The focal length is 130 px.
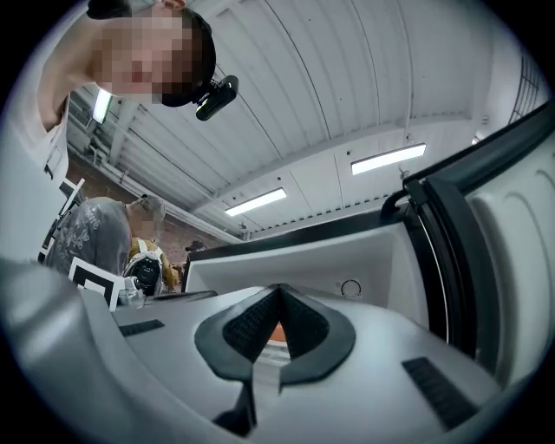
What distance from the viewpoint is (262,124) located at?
1.373 m

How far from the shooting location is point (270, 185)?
7.449 ft

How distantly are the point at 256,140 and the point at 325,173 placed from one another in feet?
4.000

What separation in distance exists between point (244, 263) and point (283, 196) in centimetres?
184.2

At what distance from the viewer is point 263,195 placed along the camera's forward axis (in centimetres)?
196.1

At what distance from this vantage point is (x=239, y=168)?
76.14 inches

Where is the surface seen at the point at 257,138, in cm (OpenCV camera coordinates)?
(-26.6, -106.8, 153.0)

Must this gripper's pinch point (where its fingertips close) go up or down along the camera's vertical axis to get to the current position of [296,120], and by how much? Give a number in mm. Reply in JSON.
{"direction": "up", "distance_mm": 1248}

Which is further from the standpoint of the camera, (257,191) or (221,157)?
(257,191)

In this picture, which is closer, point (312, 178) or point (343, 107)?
point (343, 107)

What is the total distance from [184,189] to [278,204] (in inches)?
77.24

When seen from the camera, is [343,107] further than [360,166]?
No

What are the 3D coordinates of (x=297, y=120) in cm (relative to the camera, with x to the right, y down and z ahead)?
(22.2, -119.2, 134.2)

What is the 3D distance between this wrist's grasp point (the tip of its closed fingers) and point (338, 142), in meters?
1.849

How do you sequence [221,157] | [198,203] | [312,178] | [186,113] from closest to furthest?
1. [186,113]
2. [221,157]
3. [312,178]
4. [198,203]

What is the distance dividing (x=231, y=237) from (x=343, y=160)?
301.3 centimetres

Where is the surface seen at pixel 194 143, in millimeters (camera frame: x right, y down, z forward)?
(-1158, -1063, 1476)

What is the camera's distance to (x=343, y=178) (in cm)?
213.9

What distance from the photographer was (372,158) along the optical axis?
4.403ft

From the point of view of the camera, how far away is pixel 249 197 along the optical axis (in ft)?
8.284

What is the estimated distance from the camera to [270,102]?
115.6 cm

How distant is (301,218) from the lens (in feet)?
10.881

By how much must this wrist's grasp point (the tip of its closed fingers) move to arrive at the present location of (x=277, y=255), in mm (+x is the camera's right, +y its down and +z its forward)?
(6, -8, 57)

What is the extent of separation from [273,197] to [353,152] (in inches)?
54.75

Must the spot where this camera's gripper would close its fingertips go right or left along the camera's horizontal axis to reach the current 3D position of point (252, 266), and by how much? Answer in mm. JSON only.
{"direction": "left", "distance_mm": 32}

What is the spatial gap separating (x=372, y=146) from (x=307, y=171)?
1.074m

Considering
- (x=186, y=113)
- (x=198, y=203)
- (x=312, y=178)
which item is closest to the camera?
(x=186, y=113)
